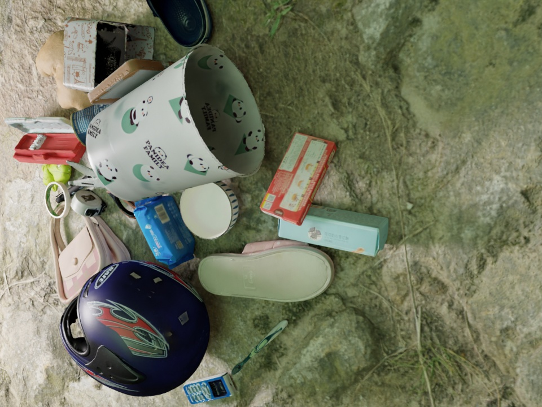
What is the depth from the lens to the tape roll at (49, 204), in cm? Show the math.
Edge pixels: (56, 181), (56, 219)
Real span across the line of sight: about 8.6 cm
Span in pixels = 219 - 181 = 38 px
Focal length: about 520 px
Depth = focal length * real span / span in pixels = 520 * 8.6 / 38 = 117.7 cm
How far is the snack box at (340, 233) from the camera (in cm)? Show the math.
Edge pixels: (279, 220), (386, 238)
Real span across the line of sight: about 18.8 cm
Span in pixels = sqrt((386 - 279)^2 + (238 - 220)^2) = 109 px
Depth = focal length * real span / span in pixels = 520 * 18.8 / 109 = 89.7 cm
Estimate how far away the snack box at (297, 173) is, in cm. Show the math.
Edge pixels: (317, 137), (279, 218)
Real span across the line of sight: about 15.2 cm
Span in pixels = sqrt((317 - 279)^2 + (218 - 137)^2) = 89 px
Depth = focal length * real span / span in pixels = 520 * 15.2 / 89 = 88.8 cm
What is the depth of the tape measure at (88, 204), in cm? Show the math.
Edge pixels: (70, 204), (106, 204)
Real span across the line of sight: about 8.1 cm
Span in pixels = 106 - 70 = 36 px
Depth = focal length * real span / span in pixels = 520 * 8.1 / 36 = 117.0 cm
